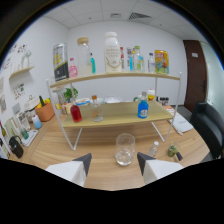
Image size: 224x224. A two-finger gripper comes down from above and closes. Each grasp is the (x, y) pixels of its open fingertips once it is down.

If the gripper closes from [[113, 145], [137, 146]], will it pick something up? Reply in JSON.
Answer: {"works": true}

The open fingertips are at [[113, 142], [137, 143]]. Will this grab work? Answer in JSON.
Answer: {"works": true}

